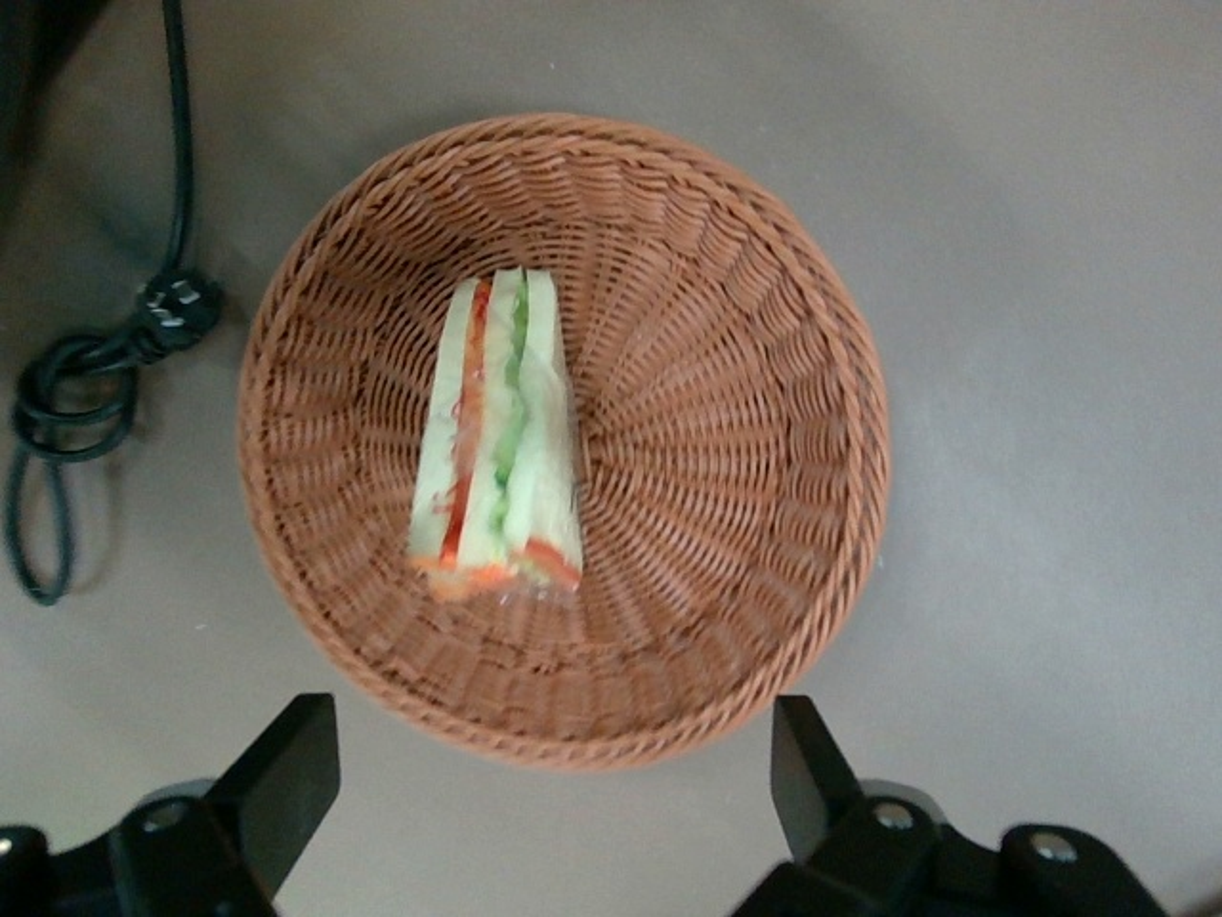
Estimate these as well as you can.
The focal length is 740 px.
(1) Let me know whether the basket seen at 745,461 exceeds 7.4 in in width.
Solution: yes
(2) How far from the basket seen at 745,461 is the sandwich seen at 499,446?
Solution: about 5.0 in
(3) Who's closer to the camera, the basket seen at 745,461 or the sandwich seen at 499,446?
Solution: the sandwich
